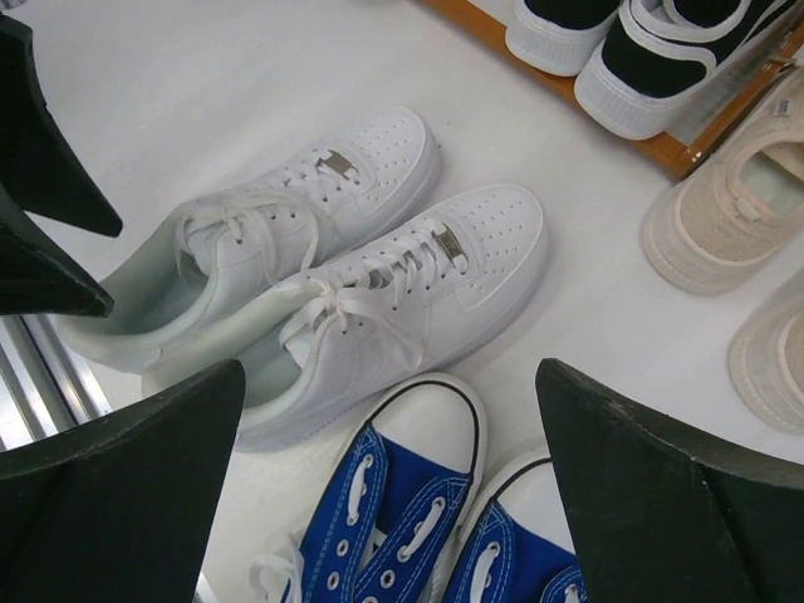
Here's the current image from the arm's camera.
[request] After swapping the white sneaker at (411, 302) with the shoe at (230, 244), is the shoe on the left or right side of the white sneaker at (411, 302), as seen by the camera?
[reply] Right
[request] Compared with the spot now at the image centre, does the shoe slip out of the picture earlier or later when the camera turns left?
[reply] Later
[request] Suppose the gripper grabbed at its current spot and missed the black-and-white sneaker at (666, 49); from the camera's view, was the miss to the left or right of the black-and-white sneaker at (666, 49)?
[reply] Left
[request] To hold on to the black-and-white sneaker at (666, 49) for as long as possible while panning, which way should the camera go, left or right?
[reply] Right
